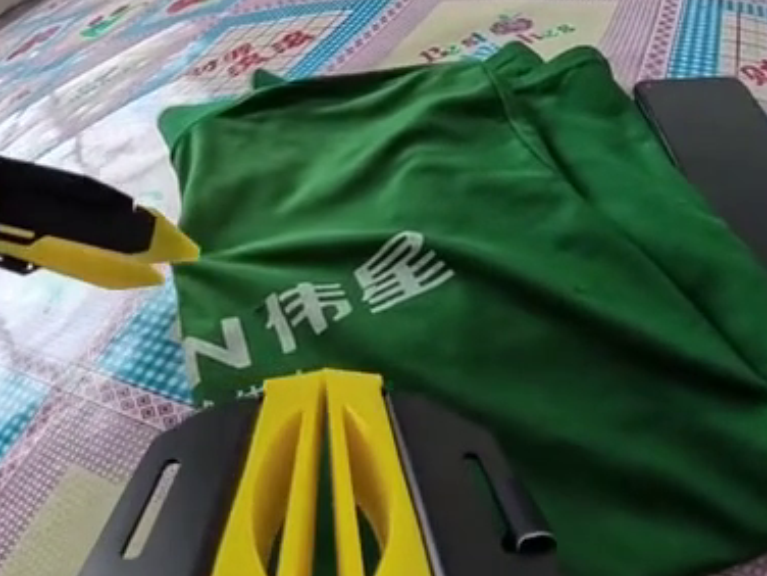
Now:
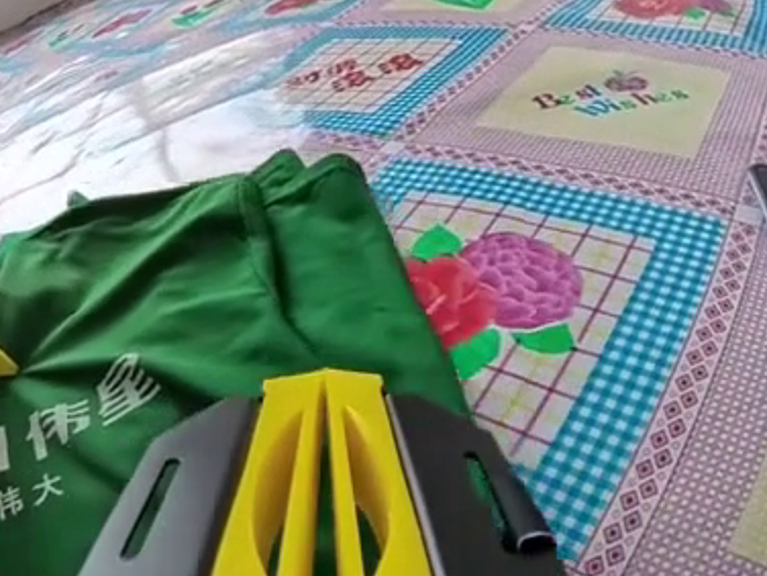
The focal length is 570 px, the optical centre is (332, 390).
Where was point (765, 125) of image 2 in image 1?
[653, 44]
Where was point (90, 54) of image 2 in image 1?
[4, 77]
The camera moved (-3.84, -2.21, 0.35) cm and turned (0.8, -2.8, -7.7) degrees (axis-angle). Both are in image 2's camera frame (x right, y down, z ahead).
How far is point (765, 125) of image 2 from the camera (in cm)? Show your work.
Match in image 1: (653, 44)
Lens distortion: too large to triangulate
Depth by eye ≈ 38.5 cm
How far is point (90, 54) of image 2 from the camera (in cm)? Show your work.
Match in image 1: (4, 77)
Lens distortion: too large to triangulate
Depth by eye ≈ 101.4 cm
